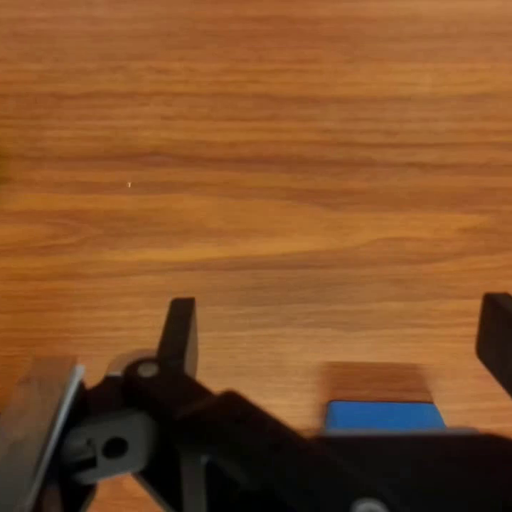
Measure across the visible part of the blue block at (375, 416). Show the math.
Real size ≈ 6.3 cm
Endpoints: (326, 416), (442, 418)
Apparent size = √((442 - 326)² + (418 - 416)²) = 116 px
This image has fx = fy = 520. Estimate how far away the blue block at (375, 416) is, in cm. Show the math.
Depth = focal length × real size / apparent size = 520 × 6.3 / 116 = 28.2 cm
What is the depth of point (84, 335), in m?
0.28
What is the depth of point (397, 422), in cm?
28.1
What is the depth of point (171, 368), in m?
0.12
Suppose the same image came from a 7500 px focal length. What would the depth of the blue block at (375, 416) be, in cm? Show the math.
Depth = focal length × real size / apparent size = 7500 × 6.3 / 116 = 407.3 cm
